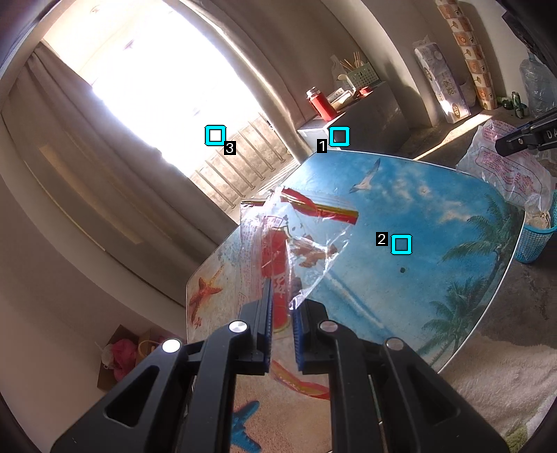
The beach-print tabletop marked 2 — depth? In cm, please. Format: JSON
{"answer_cm": 24.7}

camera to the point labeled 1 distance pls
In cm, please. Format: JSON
{"answer_cm": 93.7}

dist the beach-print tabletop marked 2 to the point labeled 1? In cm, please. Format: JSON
{"answer_cm": 86.0}

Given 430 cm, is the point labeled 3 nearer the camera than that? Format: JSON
{"answer": true}

